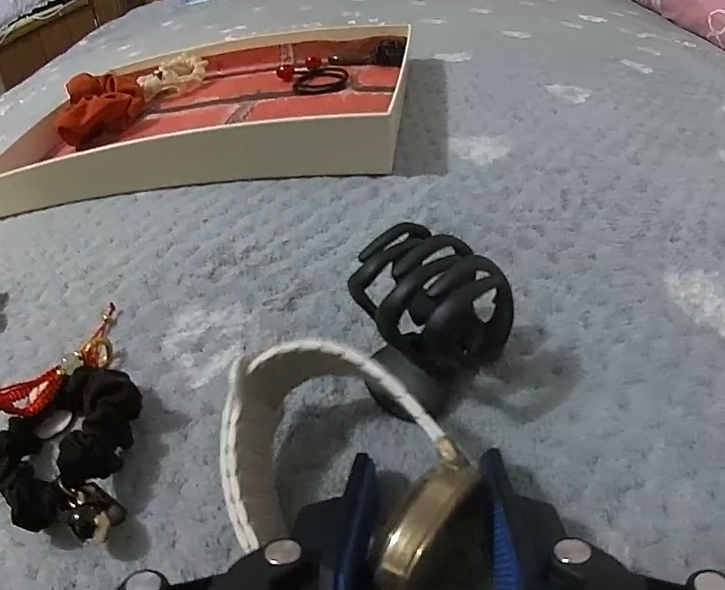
### In this image, which is closer: the point at <405, 520> or the point at <101, 446>?
The point at <405, 520>.

### What's the camera depth reading for the point at <145, 134>?
Around 33.1 cm.

### Work out how far the point at <256, 398> is from the camera's viewpoint.
Around 12.4 cm.

